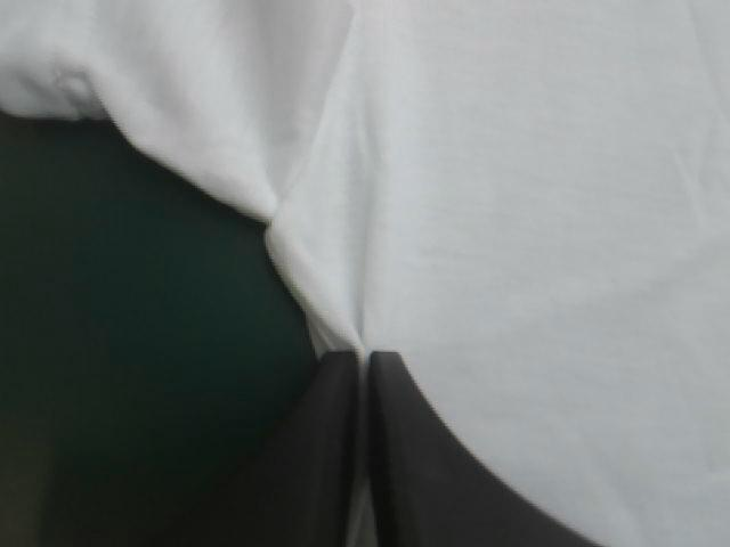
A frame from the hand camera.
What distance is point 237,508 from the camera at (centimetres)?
Maybe 6.5 centimetres.
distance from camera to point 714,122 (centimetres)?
About 15.0 centimetres.
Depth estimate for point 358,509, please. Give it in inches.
It's about 4.6 inches away.
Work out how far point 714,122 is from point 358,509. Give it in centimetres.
That's roughly 13.2 centimetres.
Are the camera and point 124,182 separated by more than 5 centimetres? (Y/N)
Y.
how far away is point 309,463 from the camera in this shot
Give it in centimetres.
Roughly 7.6 centimetres.
